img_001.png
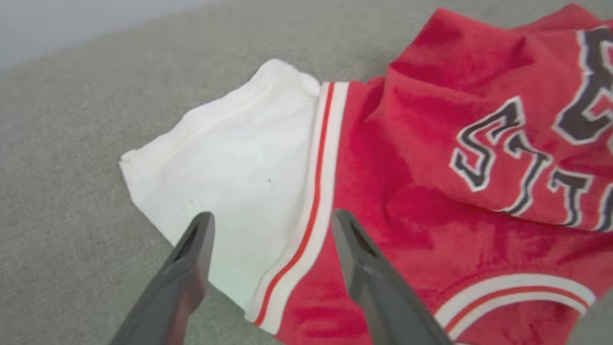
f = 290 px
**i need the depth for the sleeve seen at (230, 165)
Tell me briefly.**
Roughly 207 millimeters.

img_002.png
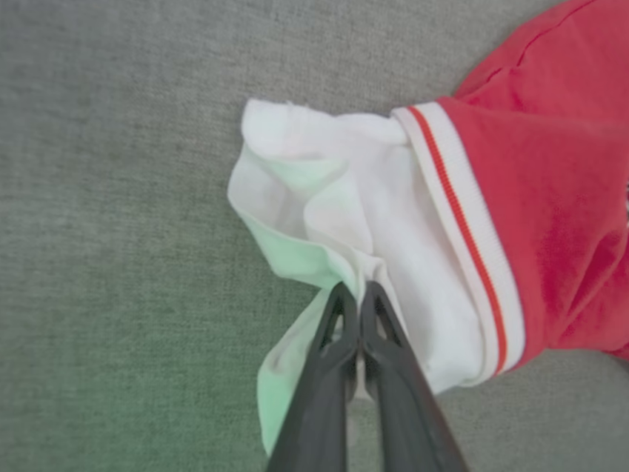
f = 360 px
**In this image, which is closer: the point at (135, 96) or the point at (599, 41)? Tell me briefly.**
That's the point at (135, 96).

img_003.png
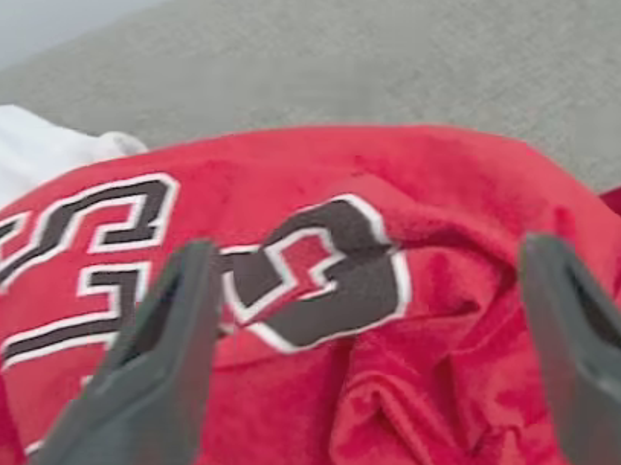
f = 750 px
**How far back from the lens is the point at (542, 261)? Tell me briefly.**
Depth: 94 millimeters.

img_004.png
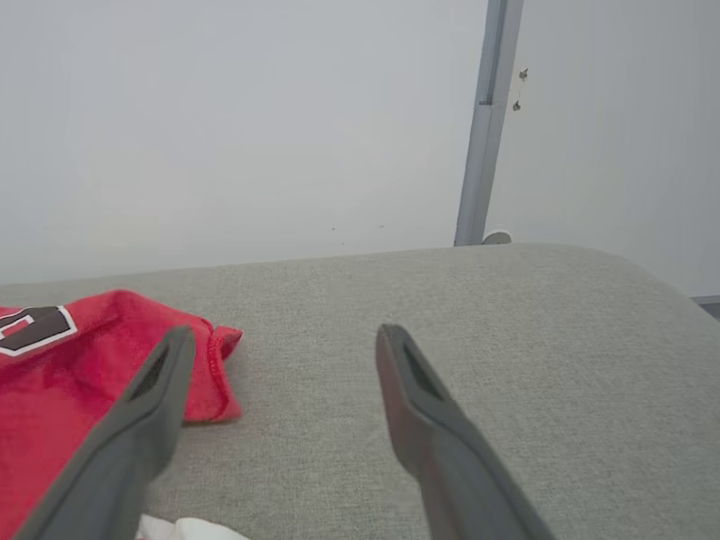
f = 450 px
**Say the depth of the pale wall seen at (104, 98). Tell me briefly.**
It's about 464 millimeters away.

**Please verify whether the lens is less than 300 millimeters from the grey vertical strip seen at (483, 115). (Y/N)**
N

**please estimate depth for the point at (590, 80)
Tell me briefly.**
639 millimeters from the camera.

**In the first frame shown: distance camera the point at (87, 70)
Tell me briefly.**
Its depth is about 233 millimeters.

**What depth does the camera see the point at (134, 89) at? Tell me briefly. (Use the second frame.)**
About 123 millimeters.

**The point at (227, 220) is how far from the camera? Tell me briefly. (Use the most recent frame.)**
Depth: 573 millimeters.

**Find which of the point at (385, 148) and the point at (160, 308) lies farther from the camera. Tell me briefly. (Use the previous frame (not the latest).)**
The point at (385, 148) is more distant.

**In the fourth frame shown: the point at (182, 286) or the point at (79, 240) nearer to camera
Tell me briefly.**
the point at (182, 286)

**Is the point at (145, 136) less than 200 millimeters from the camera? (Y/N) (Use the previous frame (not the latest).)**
N

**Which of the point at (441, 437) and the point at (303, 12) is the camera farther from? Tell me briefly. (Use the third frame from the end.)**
Farther: the point at (303, 12)

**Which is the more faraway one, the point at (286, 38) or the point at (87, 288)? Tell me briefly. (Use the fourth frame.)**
the point at (286, 38)

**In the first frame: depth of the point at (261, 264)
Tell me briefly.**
Roughly 188 millimeters.

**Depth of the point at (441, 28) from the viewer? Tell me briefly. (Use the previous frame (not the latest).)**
The camera is 350 millimeters from the point at (441, 28).

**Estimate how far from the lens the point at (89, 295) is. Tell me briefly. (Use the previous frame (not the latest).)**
The point at (89, 295) sits about 231 millimeters away.

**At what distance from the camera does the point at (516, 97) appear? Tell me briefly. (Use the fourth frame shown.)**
Roughly 628 millimeters from the viewpoint.

